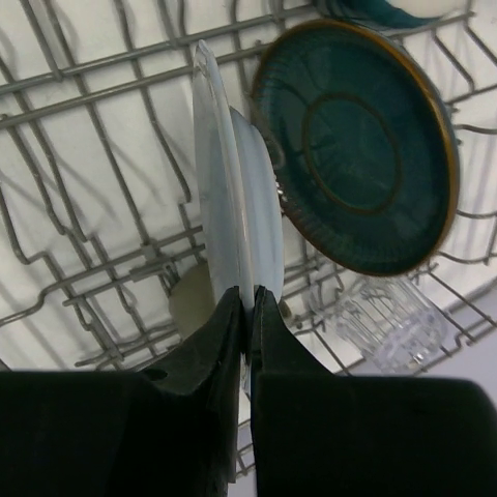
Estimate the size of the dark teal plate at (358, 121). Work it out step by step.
Real span ≈ 13.0 cm
Edge pixels: (327, 20), (395, 273)
Span in pixels = √((395 - 327)² + (273 - 20)²) = 262 px
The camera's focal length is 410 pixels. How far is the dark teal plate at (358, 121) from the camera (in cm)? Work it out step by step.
Distance = focal length × real span / span in pixels = 410 × 13.0 / 262 = 20.3 cm
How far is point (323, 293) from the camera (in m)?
0.380
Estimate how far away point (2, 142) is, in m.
0.202
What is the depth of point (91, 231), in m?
0.250
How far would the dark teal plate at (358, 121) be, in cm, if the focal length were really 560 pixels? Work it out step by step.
Distance = focal length × real span / span in pixels = 560 × 13.0 / 262 = 27.8 cm
